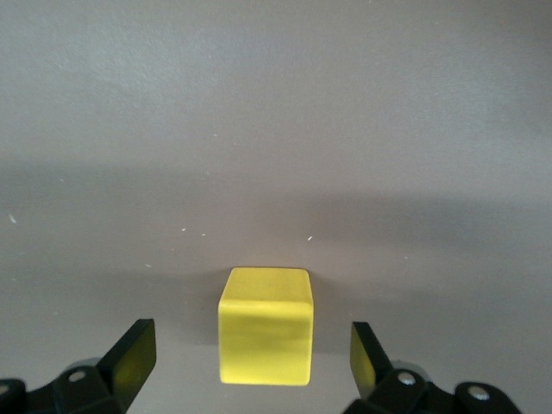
Depth estimate for the point at (x=235, y=265), please. In inches, please. -> Around 8.4 inches.
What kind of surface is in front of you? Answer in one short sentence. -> It is a smooth, plain grey surface with a few small pale specks on it.
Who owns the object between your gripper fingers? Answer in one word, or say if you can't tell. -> Unknown
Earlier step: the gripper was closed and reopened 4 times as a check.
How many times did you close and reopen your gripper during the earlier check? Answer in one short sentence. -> I closed and reopened my gripper 4 times.
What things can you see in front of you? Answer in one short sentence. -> I can see a yellow block and the two dark fingers of my gripper.
The block at pixel (x=265, y=337) and the point at (x=464, y=307): which of them is farther from the lens? -> The point at (x=464, y=307), I'd say.
